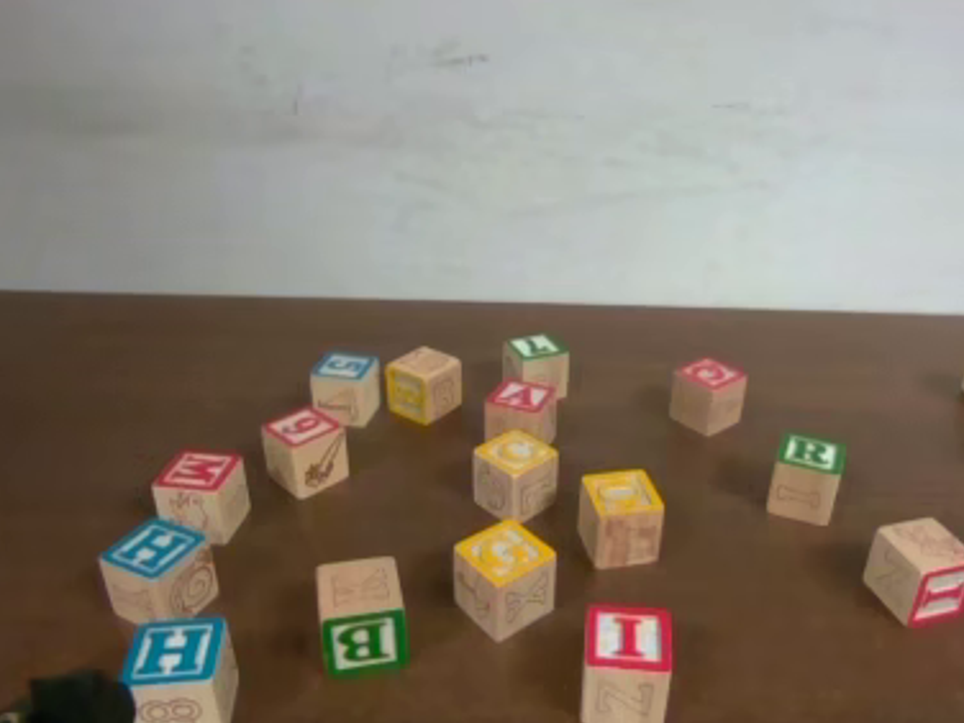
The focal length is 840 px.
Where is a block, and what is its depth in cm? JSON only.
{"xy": [626, 631], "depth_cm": 29.4}
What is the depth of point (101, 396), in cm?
48.5
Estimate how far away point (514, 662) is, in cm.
32.0
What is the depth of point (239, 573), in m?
0.357
